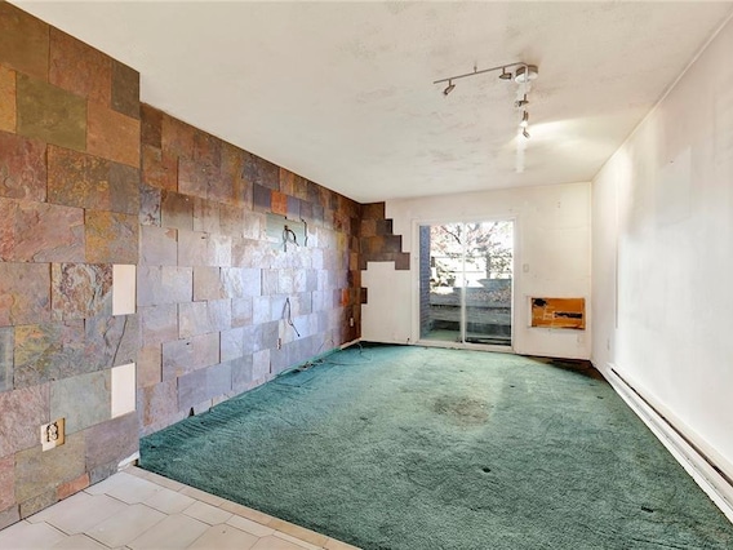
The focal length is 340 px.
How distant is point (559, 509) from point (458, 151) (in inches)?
126

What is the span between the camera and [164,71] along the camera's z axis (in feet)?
7.30

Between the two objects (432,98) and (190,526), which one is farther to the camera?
(432,98)

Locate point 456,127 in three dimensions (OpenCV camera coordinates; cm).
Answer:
(80, -133, 312)

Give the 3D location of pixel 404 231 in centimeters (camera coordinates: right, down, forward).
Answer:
(66, -77, 611)

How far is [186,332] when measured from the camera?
300cm

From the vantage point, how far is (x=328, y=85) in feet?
7.92

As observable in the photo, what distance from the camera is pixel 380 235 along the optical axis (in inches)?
246

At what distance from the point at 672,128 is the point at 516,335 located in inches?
141

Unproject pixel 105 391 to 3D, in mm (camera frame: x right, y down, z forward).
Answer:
(-1580, 704, 2015)

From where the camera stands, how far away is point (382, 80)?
7.71ft

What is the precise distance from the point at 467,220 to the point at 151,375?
485 cm

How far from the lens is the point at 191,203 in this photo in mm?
3047

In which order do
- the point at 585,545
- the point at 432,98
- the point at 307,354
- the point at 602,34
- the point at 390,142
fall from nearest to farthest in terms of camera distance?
1. the point at 585,545
2. the point at 602,34
3. the point at 432,98
4. the point at 390,142
5. the point at 307,354

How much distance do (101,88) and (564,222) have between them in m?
5.51

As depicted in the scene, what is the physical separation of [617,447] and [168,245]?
12.4 ft

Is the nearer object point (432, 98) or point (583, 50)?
point (583, 50)

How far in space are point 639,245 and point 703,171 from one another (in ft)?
3.89

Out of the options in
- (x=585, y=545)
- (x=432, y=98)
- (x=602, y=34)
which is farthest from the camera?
(x=432, y=98)

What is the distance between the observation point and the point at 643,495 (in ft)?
6.55

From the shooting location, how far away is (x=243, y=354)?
362cm

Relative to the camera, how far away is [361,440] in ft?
8.45

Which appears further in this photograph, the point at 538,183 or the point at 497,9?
the point at 538,183
